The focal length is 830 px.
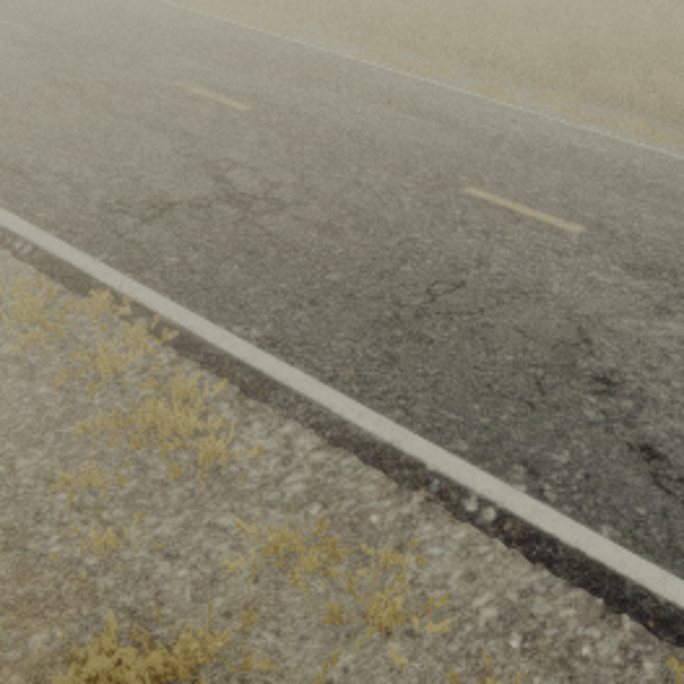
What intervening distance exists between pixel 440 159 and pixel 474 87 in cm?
423

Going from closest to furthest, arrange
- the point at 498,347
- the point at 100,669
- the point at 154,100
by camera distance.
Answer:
the point at 100,669 → the point at 498,347 → the point at 154,100

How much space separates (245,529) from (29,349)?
105 inches

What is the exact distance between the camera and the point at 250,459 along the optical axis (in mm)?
5531

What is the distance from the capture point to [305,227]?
26.6ft

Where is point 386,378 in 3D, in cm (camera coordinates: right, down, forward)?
(35, 27, 600)

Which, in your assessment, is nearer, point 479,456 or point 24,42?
point 479,456

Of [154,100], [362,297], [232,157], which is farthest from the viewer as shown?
[154,100]

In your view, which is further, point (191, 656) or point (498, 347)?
point (498, 347)

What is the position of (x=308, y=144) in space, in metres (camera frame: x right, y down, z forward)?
(-0.30, -2.26, 10.11)

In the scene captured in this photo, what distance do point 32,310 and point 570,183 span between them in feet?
18.5

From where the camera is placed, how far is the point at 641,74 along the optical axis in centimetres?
1383

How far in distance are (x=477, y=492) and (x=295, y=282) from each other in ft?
9.52

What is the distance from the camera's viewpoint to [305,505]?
16.8 ft

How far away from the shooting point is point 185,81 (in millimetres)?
12174

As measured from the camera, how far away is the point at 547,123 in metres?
11.6

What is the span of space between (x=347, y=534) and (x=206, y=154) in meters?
5.91

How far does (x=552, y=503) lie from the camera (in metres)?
4.82

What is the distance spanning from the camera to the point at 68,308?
7.08m

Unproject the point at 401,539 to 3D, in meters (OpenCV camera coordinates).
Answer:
(0.37, 1.16, 4.82)

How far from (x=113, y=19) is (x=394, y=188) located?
8.55 metres

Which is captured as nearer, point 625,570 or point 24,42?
point 625,570

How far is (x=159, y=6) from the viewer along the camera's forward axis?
55.9ft
